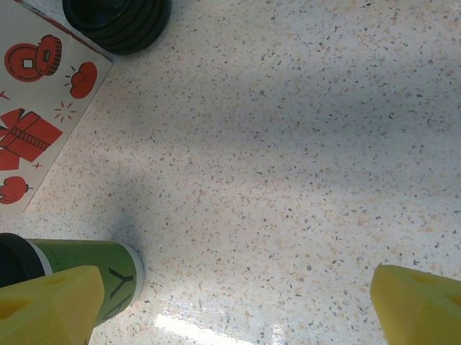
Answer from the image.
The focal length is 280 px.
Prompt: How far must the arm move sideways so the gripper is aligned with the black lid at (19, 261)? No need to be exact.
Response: To be in line with the black lid at (19, 261), the fingertips should slide 5 inches to the left.

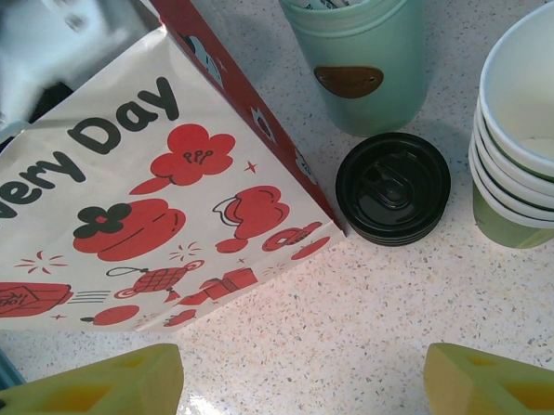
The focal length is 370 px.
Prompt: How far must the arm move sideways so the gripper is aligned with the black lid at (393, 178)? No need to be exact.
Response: To be in line with the black lid at (393, 178), the fingertips should slide 3 inches to the right.

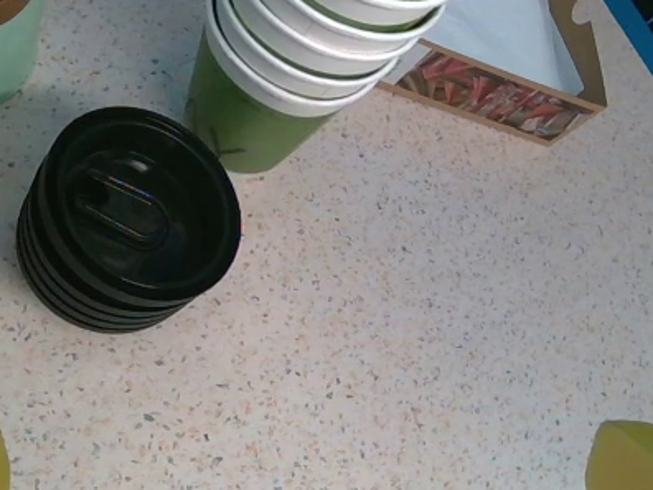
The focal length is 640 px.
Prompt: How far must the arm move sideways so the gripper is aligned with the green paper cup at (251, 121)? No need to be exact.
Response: To be in line with the green paper cup at (251, 121), the fingertips should slide 1 inch to the left.

